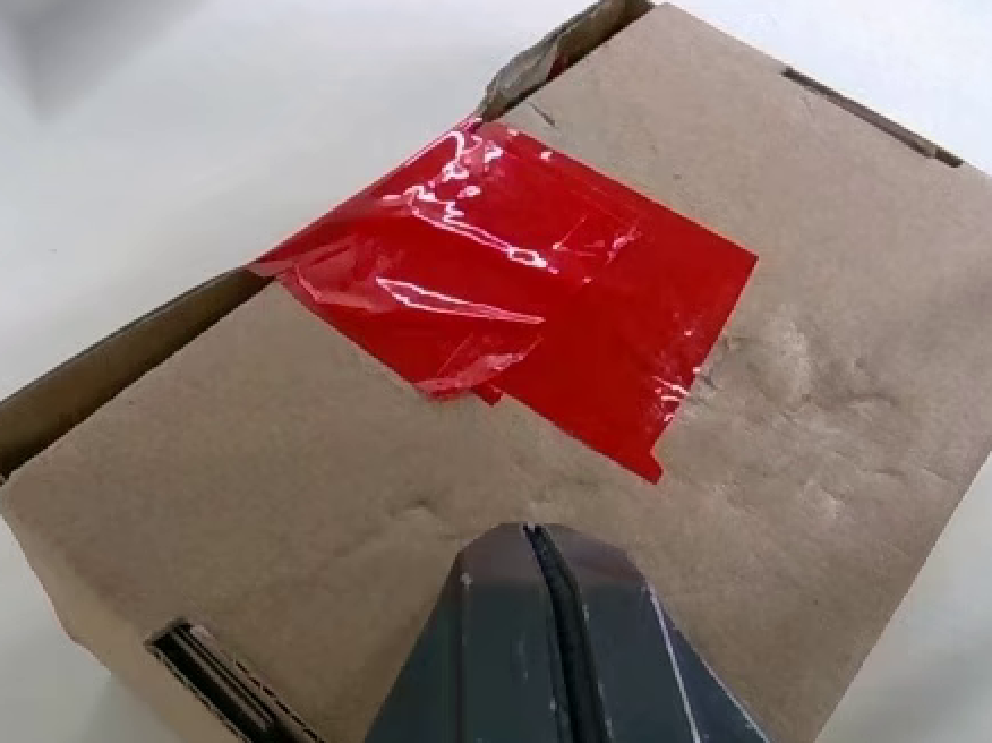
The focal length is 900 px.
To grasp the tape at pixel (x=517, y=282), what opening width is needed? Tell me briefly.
Somewhere near 5.6 cm.

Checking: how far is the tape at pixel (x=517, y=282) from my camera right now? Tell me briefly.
Roughly 12.5 cm.

